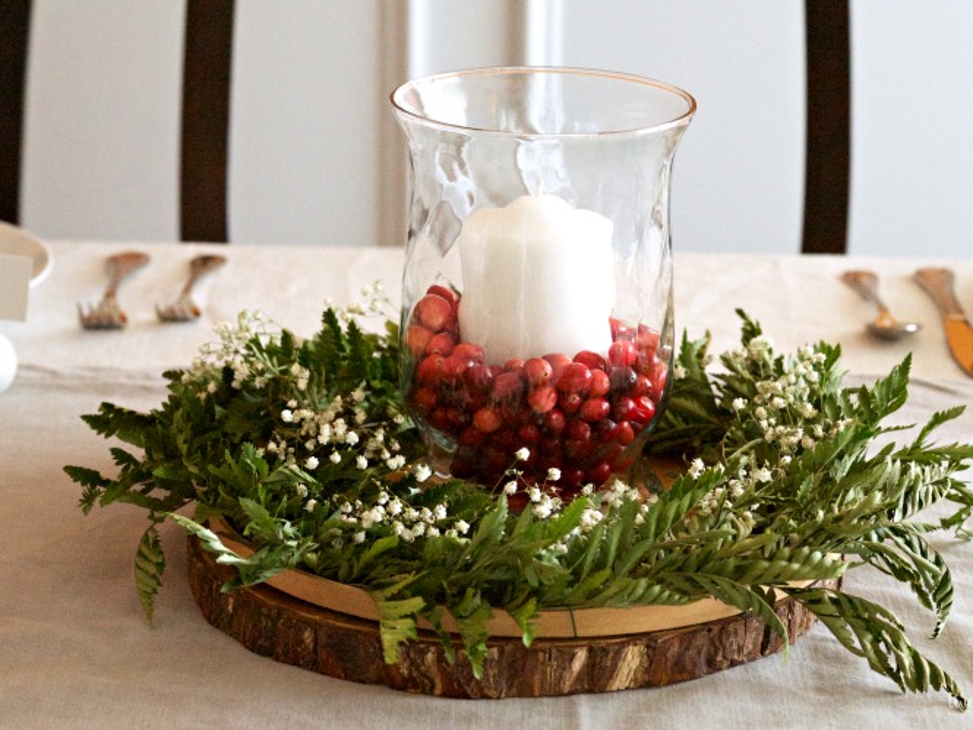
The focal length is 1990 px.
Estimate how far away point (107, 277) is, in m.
1.42
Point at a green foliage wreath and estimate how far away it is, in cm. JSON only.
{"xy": [549, 555], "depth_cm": 89.0}
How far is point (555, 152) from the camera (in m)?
0.94
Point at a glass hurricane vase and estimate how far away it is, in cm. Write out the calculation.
Location: (539, 269)
Edges: (533, 486), (545, 70)
Apparent span = √((545 − 533)² + (486 − 70)²) = 416 px
True span ≈ 20.7 cm
Depth = focal length × true span ÷ apparent span = 1990 × 20.7 ÷ 416 = 99.0 cm
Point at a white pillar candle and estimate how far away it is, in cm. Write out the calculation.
Location: (536, 280)
Edges: (526, 359), (546, 196)
Apparent span = √((546 − 526)² + (359 − 196)²) = 164 px
True span ≈ 8.1 cm
Depth = focal length × true span ÷ apparent span = 1990 × 8.1 ÷ 164 = 98.3 cm
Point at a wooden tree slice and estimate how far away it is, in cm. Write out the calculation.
Location: (505, 656)
Edges: (202, 612), (795, 638)
Apparent span = √((795 − 202)² + (638 − 612)²) = 594 px
True span ≈ 26.9 cm
Depth = focal length × true span ÷ apparent span = 1990 × 26.9 ÷ 594 = 90.1 cm
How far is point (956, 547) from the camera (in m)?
1.04
